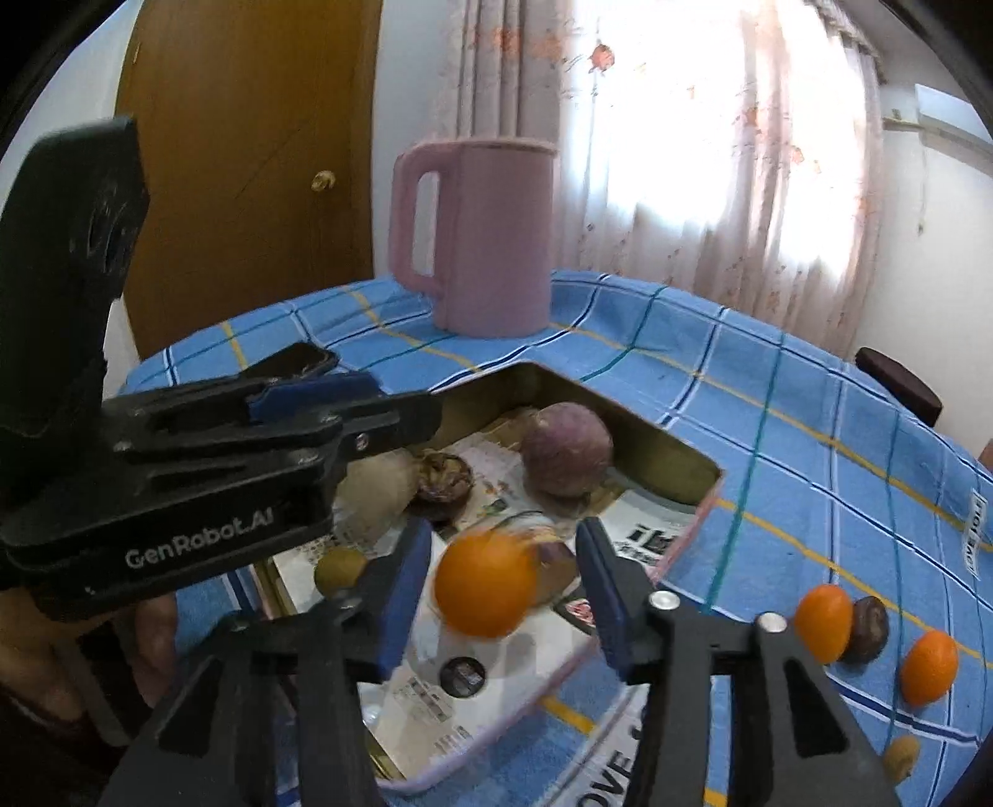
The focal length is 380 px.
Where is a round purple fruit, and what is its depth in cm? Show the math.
Location: (567, 450)
Endpoints: (557, 403), (577, 499)
Apparent size = √((577 - 557)² + (499 - 403)²) = 98 px
Real size ≈ 5.1 cm
Depth = focal length · real size / apparent size = 380 · 5.1 / 98 = 19.8 cm
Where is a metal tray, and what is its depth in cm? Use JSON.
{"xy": [626, 425], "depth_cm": 20.8}
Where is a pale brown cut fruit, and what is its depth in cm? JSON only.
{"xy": [379, 490], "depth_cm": 16.3}
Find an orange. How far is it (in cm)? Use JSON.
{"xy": [488, 583], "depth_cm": 11.9}
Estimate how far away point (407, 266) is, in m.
0.348
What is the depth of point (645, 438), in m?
0.201
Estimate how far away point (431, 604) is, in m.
0.153
